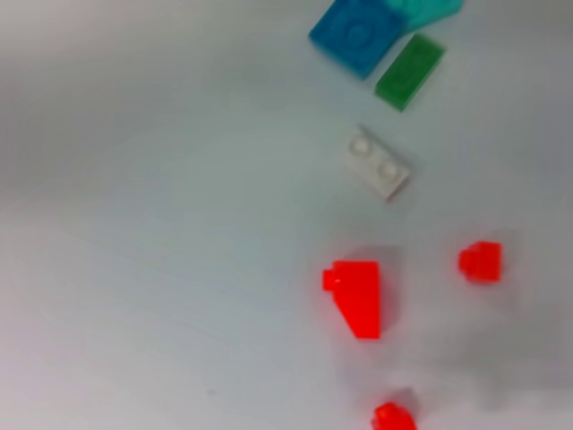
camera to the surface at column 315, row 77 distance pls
Approx. 25.4 centimeters
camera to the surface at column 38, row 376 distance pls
Approx. 23.6 centimeters
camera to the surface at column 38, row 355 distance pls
Approx. 23.8 centimeters
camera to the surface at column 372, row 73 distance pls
Approx. 25.2 centimeters
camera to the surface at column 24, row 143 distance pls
Approx. 25.7 centimeters
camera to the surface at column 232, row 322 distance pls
Approx. 23.4 centimeters
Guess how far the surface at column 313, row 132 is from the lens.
Approx. 24.9 centimeters
